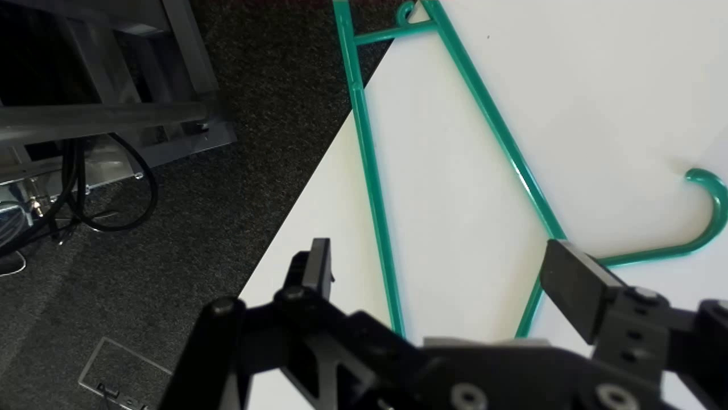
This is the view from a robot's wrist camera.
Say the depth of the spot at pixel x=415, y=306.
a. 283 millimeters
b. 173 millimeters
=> a.
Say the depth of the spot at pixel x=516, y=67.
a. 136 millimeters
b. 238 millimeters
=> b.
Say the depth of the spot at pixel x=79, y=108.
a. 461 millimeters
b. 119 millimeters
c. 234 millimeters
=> a.
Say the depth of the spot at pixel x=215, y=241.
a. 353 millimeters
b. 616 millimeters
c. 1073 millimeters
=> c.
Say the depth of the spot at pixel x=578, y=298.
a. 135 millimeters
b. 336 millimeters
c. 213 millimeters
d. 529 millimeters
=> a.
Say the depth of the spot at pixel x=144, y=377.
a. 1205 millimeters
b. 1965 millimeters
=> a.
